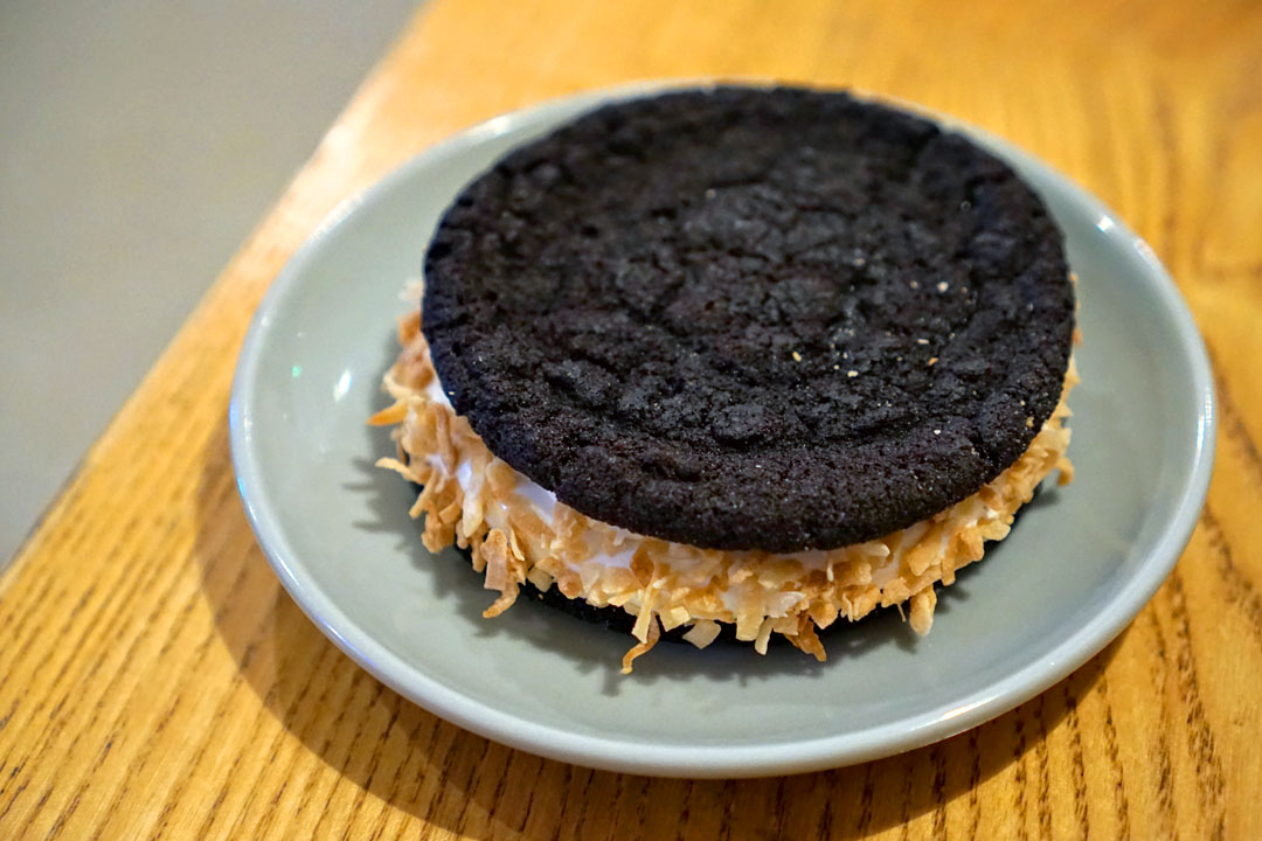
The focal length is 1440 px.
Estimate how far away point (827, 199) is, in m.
0.270
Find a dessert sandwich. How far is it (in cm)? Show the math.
Pixel: (736, 365)
Endpoints: (373, 421), (1074, 319)
Size in pixels = √((1074 − 373)² + (421 − 319)²) = 708 px
Actual size ≈ 11.8 cm
Depth = focal length × actual size ÷ size in pixels = 1440 × 11.8 ÷ 708 = 24.0 cm
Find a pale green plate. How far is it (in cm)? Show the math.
Pixel: (715, 683)
Endpoints: (247, 494), (1178, 548)
Size in pixels = √((1178 − 247)² + (548 − 494)²) = 933 px
Actual size ≈ 15.3 cm
Depth = focal length × actual size ÷ size in pixels = 1440 × 15.3 ÷ 933 = 23.6 cm
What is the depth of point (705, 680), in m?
0.226
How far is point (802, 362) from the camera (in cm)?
24.0
